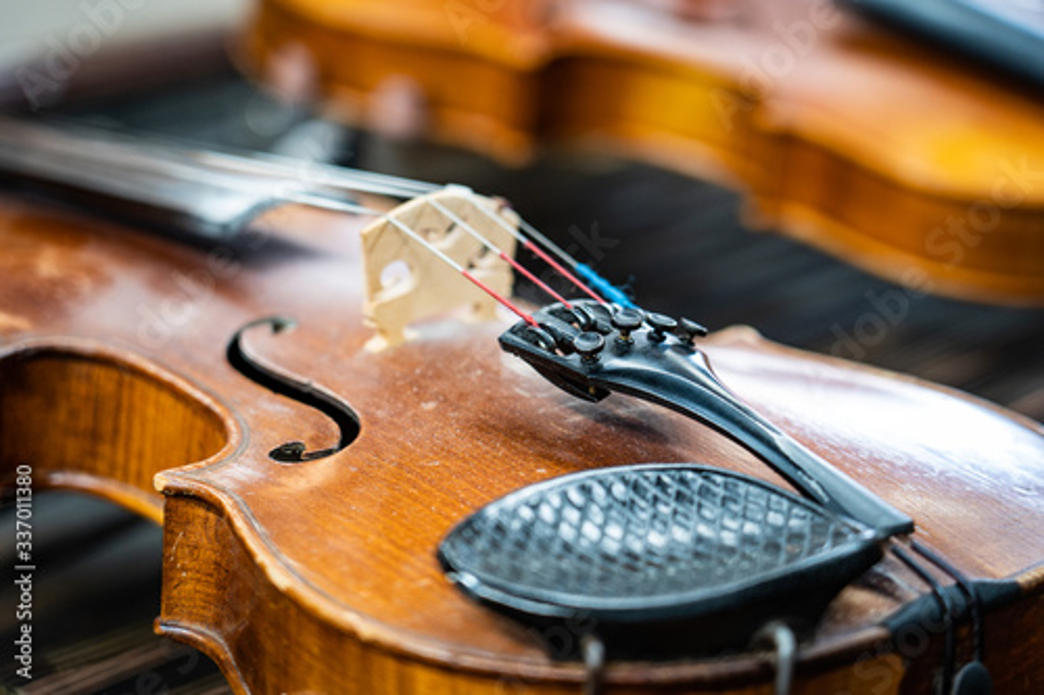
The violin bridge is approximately 3.9 cm in width.
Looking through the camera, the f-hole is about 39.4 cm away.
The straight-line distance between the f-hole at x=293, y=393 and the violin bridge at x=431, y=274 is 4.1 cm.
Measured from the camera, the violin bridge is 40.8 cm away.
